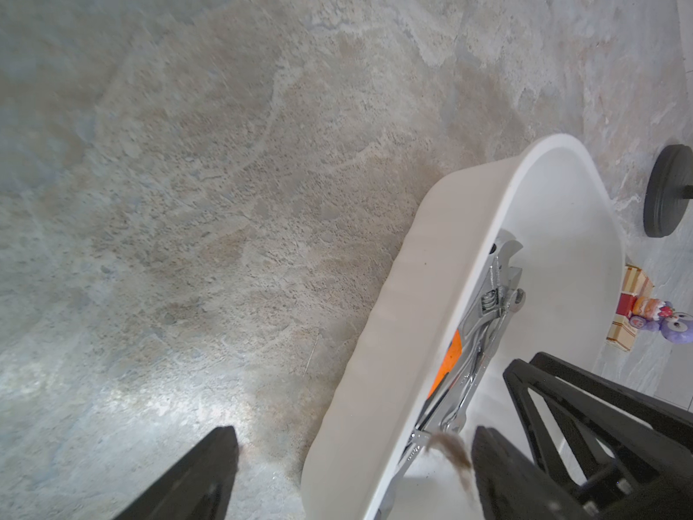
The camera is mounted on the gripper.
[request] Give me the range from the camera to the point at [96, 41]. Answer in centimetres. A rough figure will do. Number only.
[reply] 10
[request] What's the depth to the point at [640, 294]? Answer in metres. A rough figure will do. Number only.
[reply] 0.34
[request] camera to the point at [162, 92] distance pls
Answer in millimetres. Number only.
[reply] 112
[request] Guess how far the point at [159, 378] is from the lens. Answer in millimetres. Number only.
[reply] 125
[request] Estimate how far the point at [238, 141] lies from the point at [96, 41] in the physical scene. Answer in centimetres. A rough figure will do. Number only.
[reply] 5
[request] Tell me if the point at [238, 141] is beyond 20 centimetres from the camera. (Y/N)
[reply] N
